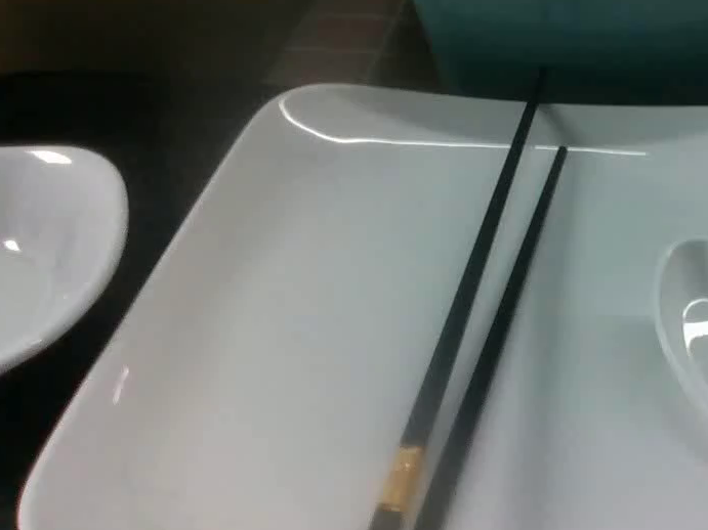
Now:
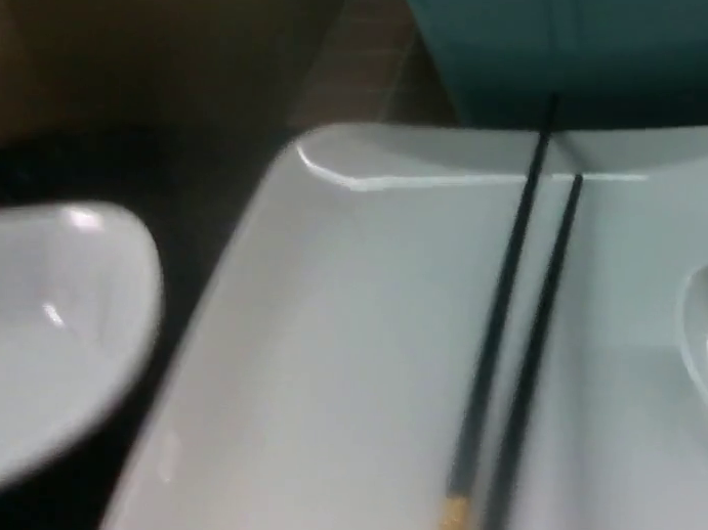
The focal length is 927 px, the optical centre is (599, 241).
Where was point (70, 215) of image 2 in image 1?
[39, 155]
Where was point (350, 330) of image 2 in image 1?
[322, 288]
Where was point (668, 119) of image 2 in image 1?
[655, 97]
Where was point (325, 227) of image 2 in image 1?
[302, 184]
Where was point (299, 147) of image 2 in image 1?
[281, 104]
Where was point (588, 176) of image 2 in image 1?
[573, 148]
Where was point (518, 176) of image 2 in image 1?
[502, 144]
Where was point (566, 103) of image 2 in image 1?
[553, 75]
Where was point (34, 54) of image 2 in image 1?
out of view
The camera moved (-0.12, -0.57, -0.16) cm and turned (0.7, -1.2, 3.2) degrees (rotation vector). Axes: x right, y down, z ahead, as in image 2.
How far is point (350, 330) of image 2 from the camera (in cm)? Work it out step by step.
In image 1: (322, 288)
Lens distortion: small
With the camera's turn undone = (322, 288) rotated by (-0.7, 1.2, -3.2) degrees = (346, 314)
Parallax in y = 314 − 330 = -16 px
Pixels from centre = 314 − 241 = 73 px
Depth = (focal length × move down − pixels from centre × move ahead) ÷ parallax = (927 × (-0.57) − 73 × (-0.16)) ÷ (-16) = (-528.39 − (-11.68)) ÷ (-16) = -516.71 ÷ (-16) = 32.3 cm
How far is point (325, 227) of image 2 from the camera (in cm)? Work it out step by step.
In image 1: (302, 184)
Lens distortion: small
With the camera's turn undone = (302, 184) rotated by (-0.7, 1.2, -3.2) degrees = (321, 212)
Parallax in y = 212 − 227 = -15 px
Pixels from centre = 212 − 241 = -29 px
Depth = (focal length × move down − pixels from centre × move ahead) ÷ parallax = (927 × (-0.57) − (-29) × (-0.16)) ÷ (-15) = (-528.39 − 4.64) ÷ (-15) = -533.03 ÷ (-15) = 35.5 cm
